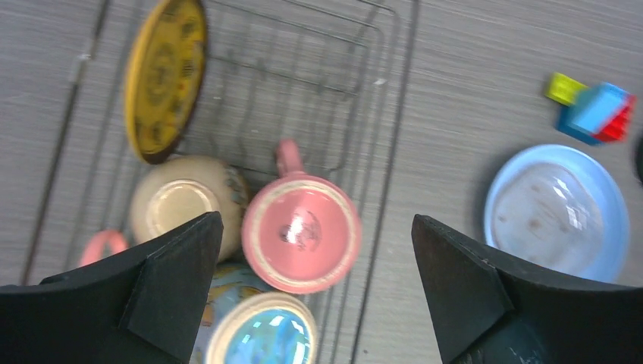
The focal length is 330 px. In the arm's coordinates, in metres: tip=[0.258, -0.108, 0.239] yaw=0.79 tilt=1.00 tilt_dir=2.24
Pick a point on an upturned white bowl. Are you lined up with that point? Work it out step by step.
Upturned white bowl: pixel (184, 206)
Spot straight below the gripper: (293, 222)
Offset right in the image ≈ -0.086 m
Offset up in the image ≈ 0.012 m
Image right, in the arm's axes = (cos(yaw), sin(yaw)) = (cos(0.79), sin(0.79)) = (0.704, 0.710)
Image up, in the arm's axes = (-sin(yaw), cos(yaw)) = (-0.710, 0.704)
Move = offset right · image right + offset up · image up = -0.086 · (0.704, 0.710) + 0.012 · (-0.710, 0.704) = (-0.069, -0.053) m
New position = tip + move = (0.258, -0.108) + (-0.069, -0.053) = (0.189, -0.161) m
Distance to move = √((-0.069)² + (-0.053)²) = 0.087 m
Lined up (within 0.02 m)? 0.087 ≥ 0.02, so no
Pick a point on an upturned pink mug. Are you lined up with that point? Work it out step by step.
Upturned pink mug: pixel (302, 235)
Spot straight below the gripper: (293, 222)
Offset right in the image ≈ 0.006 m
Offset up in the image ≈ -0.009 m
Image right, in the arm's axes = (cos(yaw), sin(yaw)) = (cos(0.79), sin(0.79)) = (0.704, 0.710)
Image up, in the arm's axes = (-sin(yaw), cos(yaw)) = (-0.710, 0.704)
Move = offset right · image right + offset up · image up = 0.006 · (0.704, 0.710) + (-0.009) · (-0.710, 0.704) = (0.011, -0.002) m
New position = tip + move = (0.258, -0.108) + (0.011, -0.002) = (0.269, -0.110) m
Distance to move = √(0.011² + (-0.002)²) = 0.011 m
Lined up (within 0.02 m)? 0.011 < 0.02, so yes
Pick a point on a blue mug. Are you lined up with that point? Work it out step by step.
Blue mug: pixel (261, 339)
Spot straight below the gripper: (293, 222)
Offset right in the image ≈ -0.022 m
Offset up in the image ≈ -0.079 m
Image right, in the arm's axes = (cos(yaw), sin(yaw)) = (cos(0.79), sin(0.79)) = (0.704, 0.710)
Image up, in the arm's axes = (-sin(yaw), cos(yaw)) = (-0.710, 0.704)
Move = offset right · image right + offset up · image up = -0.022 · (0.704, 0.710) + (-0.079) · (-0.710, 0.704) = (0.041, -0.071) m
New position = tip + move = (0.258, -0.108) + (0.041, -0.071) = (0.299, -0.179) m
Distance to move = √(0.041² + (-0.071)²) = 0.082 m
Lined up (within 0.02 m)? 0.082 ≥ 0.02, so no
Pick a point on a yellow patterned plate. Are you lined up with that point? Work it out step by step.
Yellow patterned plate: pixel (164, 76)
Spot straight below the gripper: (293, 222)
Offset right in the image ≈ -0.105 m
Offset up in the image ≈ 0.124 m
Image right, in the arm's axes = (cos(yaw), sin(yaw)) = (cos(0.79), sin(0.79)) = (0.704, 0.710)
Image up, in the arm's axes = (-sin(yaw), cos(yaw)) = (-0.710, 0.704)
Move = offset right · image right + offset up · image up = -0.105 · (0.704, 0.710) + 0.124 · (-0.710, 0.704) = (-0.162, 0.013) m
New position = tip + move = (0.258, -0.108) + (-0.162, 0.013) = (0.096, -0.095) m
Distance to move = √((-0.162)² + 0.013²) = 0.163 m
Lined up (within 0.02 m)? 0.163 ≥ 0.02, so no
